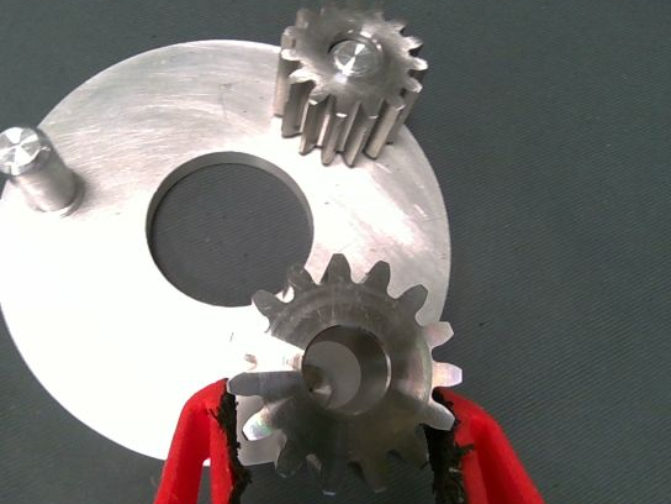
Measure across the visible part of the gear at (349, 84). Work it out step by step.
Physical size ≈ 3.9 cm
Edge pixels: (278, 76), (417, 93)
Apparent size = √((417 - 278)² + (93 - 76)²) = 140 px
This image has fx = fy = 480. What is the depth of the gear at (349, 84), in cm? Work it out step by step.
Depth = focal length × physical size / apparent size = 480 × 3.9 / 140 = 13.4 cm
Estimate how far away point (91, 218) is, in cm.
14.1
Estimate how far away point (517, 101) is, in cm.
17.3
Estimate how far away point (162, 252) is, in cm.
14.7
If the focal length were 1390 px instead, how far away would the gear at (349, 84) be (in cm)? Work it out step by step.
Depth = focal length × physical size / apparent size = 1390 × 3.9 / 140 = 38.7 cm
